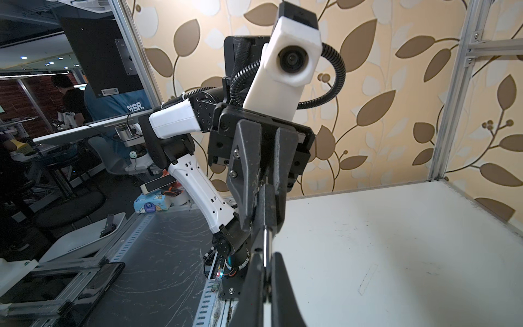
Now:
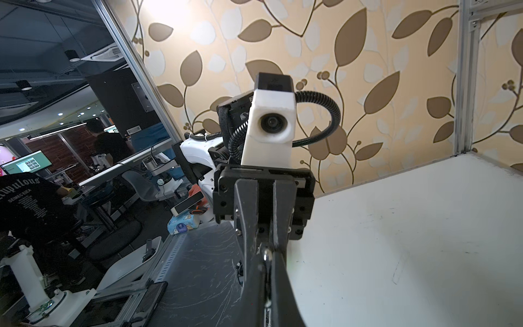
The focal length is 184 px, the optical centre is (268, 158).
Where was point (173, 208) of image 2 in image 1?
[143, 185]
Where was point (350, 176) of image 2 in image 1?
[332, 183]
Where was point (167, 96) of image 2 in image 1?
[155, 62]
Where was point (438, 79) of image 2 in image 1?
[428, 105]
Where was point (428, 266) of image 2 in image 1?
[392, 281]
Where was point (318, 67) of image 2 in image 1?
[320, 67]
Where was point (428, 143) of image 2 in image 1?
[408, 164]
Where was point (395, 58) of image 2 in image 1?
[394, 76]
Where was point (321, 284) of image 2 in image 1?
hidden
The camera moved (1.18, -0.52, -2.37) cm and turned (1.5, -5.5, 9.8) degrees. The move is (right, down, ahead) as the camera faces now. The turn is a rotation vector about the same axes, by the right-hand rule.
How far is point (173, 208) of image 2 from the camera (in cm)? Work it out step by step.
Same point in image 1: (143, 185)
Lens distortion: small
With the camera's turn undone = (143, 185) rotated by (-1.5, 5.5, -9.8) degrees = (173, 207)
Disparity in y = 207 - 208 = -1 px, too small to triangulate
Estimated depth ≈ 85.8 cm
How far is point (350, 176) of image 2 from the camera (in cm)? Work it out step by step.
Same point in image 1: (332, 183)
Lens distortion: small
With the camera's turn undone = (332, 183) rotated by (-1.5, 5.5, -9.8) degrees = (357, 176)
Disparity in x = 357 - 350 = 7 px, too small to triangulate
Estimated depth ≈ 78.9 cm
